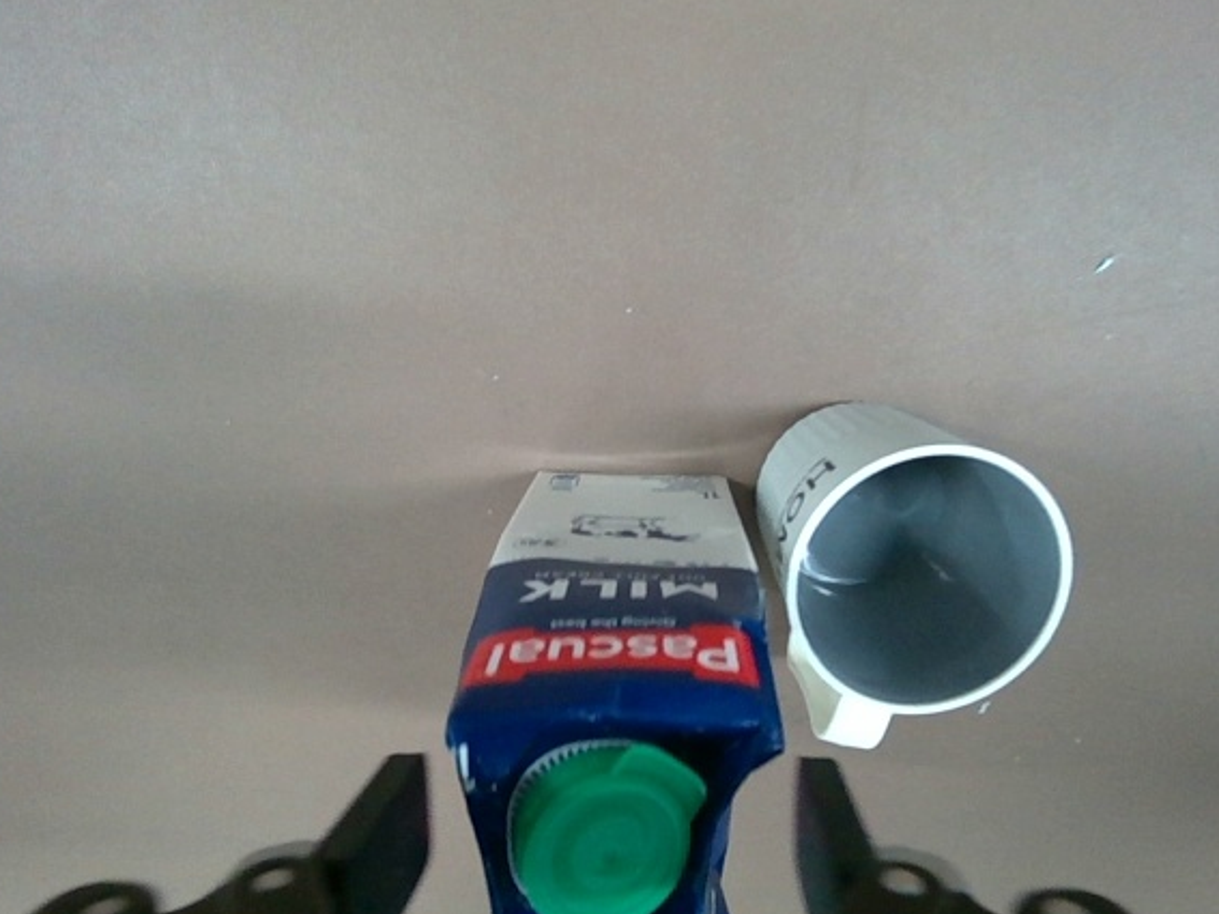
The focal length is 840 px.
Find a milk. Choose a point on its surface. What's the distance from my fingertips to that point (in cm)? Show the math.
Where the fingertips would meet: pixel (610, 823), depth ≈ 16.4 cm
Milk: pixel (613, 672), depth ≈ 16.0 cm
Ahead = object depth − fingertip depth = 16.0 − 16.4 = -0.4 cm
Right of the fingertips ≈ 0.1 cm
Down from the fingertips ≈ -3.1 cm
Distance = √(ahead² + right² + down²) = √((-0.4)² + 0.1² + (-3.1)²) = 3.1 cm
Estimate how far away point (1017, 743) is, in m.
0.358
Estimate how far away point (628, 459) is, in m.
0.321
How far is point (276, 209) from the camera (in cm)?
29.3
